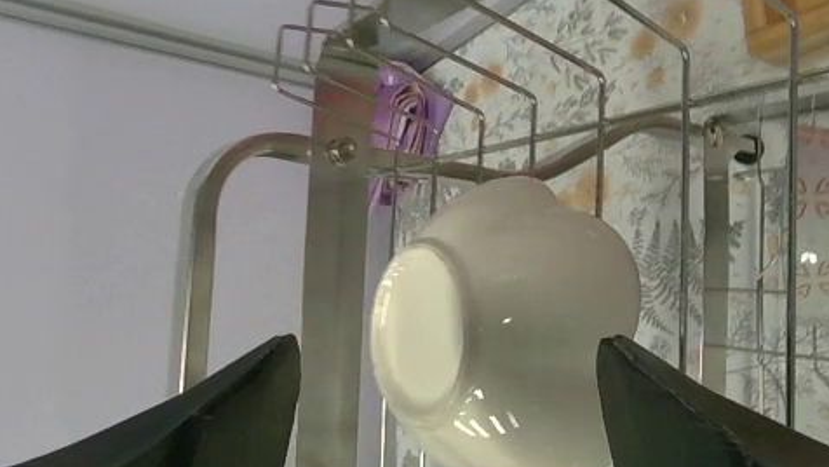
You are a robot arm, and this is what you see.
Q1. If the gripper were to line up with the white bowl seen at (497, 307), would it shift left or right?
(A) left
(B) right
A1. (B) right

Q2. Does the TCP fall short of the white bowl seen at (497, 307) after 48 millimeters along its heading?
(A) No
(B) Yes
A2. (A) No

